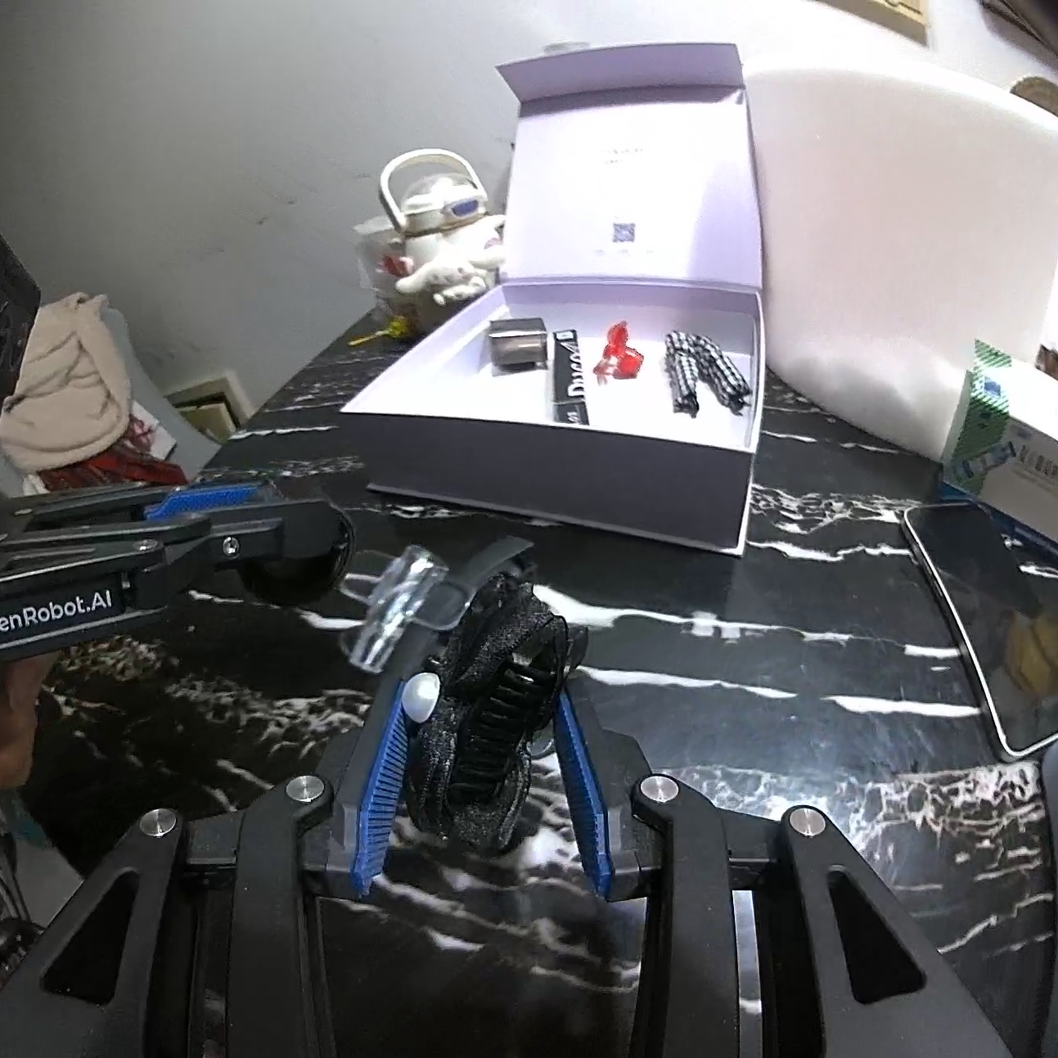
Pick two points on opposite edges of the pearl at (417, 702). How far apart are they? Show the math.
Physical size ~ 1.1 cm
Endpoints: (411, 719), (428, 672)
Apparent size = sqrt((428 - 411)**2 + (719 - 672)**2) = 50 px
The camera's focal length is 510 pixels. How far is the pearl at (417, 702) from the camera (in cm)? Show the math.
Distance from the camera = focal length * physical size / apparent size = 510 * 1.1 / 50 = 11.2 cm
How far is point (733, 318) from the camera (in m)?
0.32
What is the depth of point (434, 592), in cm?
21.6
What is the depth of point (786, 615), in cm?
18.9
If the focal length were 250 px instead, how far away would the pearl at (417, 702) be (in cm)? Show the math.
Distance from the camera = focal length * physical size / apparent size = 250 * 1.1 / 50 = 5.5 cm
